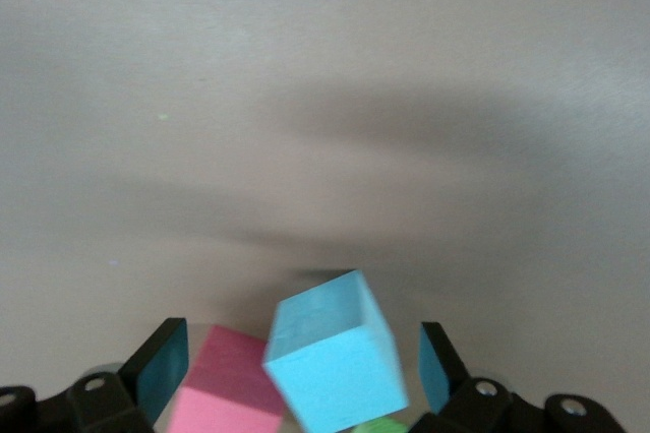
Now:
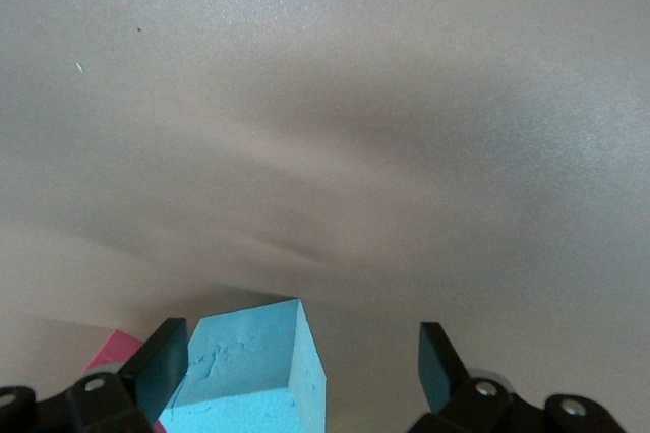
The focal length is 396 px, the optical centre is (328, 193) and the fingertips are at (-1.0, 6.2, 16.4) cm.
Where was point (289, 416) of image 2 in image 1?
[370, 348]
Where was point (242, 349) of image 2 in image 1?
[321, 311]
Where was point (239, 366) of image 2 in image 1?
[320, 323]
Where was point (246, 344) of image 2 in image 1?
[323, 308]
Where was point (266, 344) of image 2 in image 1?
[339, 304]
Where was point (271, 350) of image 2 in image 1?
[343, 307]
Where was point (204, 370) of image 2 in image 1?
[294, 332]
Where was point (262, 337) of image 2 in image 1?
[335, 300]
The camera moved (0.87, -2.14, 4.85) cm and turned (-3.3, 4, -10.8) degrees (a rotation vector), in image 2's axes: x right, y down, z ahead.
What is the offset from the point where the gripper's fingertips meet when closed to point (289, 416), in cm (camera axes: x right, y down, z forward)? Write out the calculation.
Match in image 1: (370, 348)
Lens distortion: small
Corrected for the turn = (370, 348) rotated by (3.3, -4, 10.8) degrees = (315, 324)
Shift in y = 324 - 416 = -92 px
Pixels from centre = 324 - 193 = 131 px
Depth = (focal length · move down - pixels from centre · move ahead) / shift = (396 · (-2.14) - 131 · 4.85) / (-92) = (-847.44 - 635.35) / (-92) = -1482.79 / (-92) = 16.1 cm
Right of the camera = (x - centre x) · depth / focal length = (289 - 328) · 16.1 / 396 = -1.6 cm
Down from the camera = (y - centre y) · depth / focal length = (416 - 193) · 16.1 / 396 = 9.1 cm
Offset = (right, down, depth) - fingertips = (-1.6, 9.1, 16.1) - (-1.0, 6.2, 16.4) = (-0.6, 2.9, -0.3) cm
Between the fingers? no
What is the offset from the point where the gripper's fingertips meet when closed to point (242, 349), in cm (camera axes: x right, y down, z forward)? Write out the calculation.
Match in image 1: (321, 311)
Lens distortion: small
Corrected for the turn = (321, 311) rotated by (3.3, -4, 10.8) degrees = (274, 281)
Shift in y = 281 - 349 = -68 px
Pixels from centre = 281 - 193 = 88 px
Depth = (focal length · move down - pixels from centre · move ahead) / shift = (396 · (-2.14) - 88 · 4.85) / (-68) = (-847.44 - 426.8) / (-68) = -1274.24 / (-68) = 18.7 cm
Right of the camera = (x - centre x) · depth / focal length = (242 - 328) · 18.7 / 396 = -4.1 cm
Down from the camera = (y - centre y) · depth / focal length = (349 - 193) · 18.7 / 396 = 7.4 cm
Offset = (right, down, depth) - fingertips = (-4.1, 7.4, 18.7) - (-1.0, 6.2, 16.4) = (-3.1, 1.2, 2.3) cm
Between the fingers? no
